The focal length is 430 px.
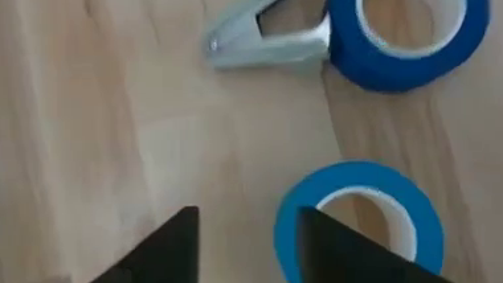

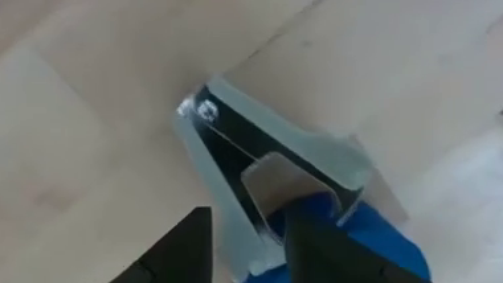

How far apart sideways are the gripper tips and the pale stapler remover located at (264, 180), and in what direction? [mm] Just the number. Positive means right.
+7
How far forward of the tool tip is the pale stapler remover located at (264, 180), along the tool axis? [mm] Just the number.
30
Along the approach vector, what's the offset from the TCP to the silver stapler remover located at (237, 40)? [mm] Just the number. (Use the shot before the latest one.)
96
